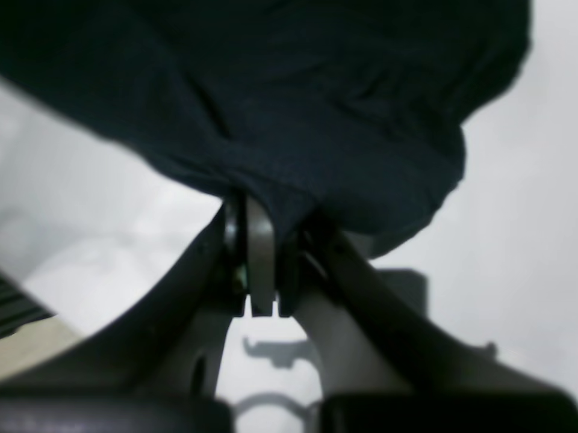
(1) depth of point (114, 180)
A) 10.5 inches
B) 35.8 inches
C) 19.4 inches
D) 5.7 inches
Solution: A) 10.5 inches
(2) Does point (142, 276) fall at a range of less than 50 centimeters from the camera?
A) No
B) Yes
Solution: B) Yes
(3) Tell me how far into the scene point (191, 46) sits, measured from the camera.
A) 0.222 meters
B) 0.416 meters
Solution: A) 0.222 meters
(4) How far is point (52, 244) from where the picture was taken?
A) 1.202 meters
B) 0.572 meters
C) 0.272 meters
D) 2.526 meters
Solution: C) 0.272 meters
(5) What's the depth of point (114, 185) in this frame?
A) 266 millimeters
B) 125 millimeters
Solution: A) 266 millimeters
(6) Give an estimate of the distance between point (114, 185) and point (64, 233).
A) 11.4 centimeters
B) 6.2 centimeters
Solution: B) 6.2 centimeters
